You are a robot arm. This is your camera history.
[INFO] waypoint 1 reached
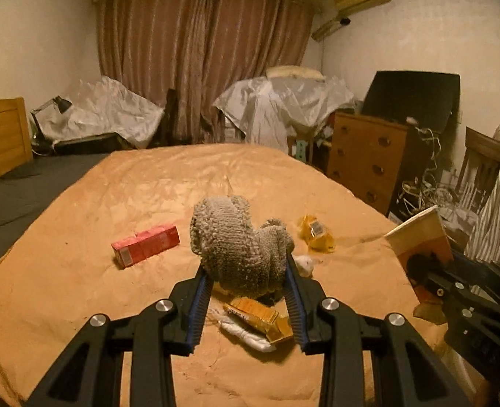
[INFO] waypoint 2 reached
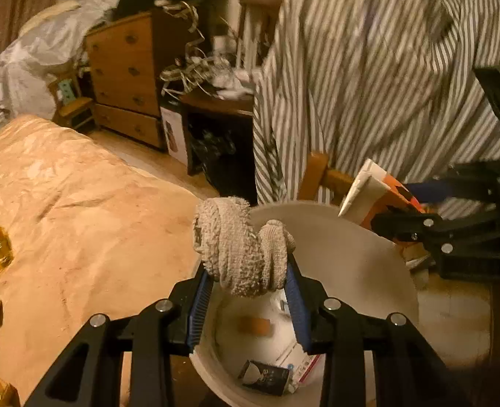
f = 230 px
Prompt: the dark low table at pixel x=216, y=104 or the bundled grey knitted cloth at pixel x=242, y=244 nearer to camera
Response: bundled grey knitted cloth

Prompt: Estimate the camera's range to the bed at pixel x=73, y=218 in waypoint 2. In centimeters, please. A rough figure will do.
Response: 26

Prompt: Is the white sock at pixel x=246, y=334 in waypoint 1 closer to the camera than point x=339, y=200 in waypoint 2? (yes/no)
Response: yes

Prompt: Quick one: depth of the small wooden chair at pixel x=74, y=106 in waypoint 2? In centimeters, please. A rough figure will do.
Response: 127

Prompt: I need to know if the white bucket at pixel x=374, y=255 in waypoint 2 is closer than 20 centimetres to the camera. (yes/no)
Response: no

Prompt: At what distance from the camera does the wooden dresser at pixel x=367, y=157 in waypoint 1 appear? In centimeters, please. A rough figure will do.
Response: 141

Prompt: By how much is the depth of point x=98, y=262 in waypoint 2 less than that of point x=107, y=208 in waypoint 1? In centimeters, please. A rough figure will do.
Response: 35

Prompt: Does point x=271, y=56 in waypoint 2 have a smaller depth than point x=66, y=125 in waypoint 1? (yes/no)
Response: yes

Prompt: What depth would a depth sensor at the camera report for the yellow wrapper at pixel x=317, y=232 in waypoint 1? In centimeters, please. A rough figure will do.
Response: 45

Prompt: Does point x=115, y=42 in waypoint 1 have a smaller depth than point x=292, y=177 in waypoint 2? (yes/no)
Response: no

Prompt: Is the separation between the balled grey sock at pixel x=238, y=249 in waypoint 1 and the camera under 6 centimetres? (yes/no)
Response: no

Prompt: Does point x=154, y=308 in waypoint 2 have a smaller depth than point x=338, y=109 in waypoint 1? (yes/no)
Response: yes

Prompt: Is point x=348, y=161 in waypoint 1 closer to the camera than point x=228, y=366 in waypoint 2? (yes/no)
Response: no

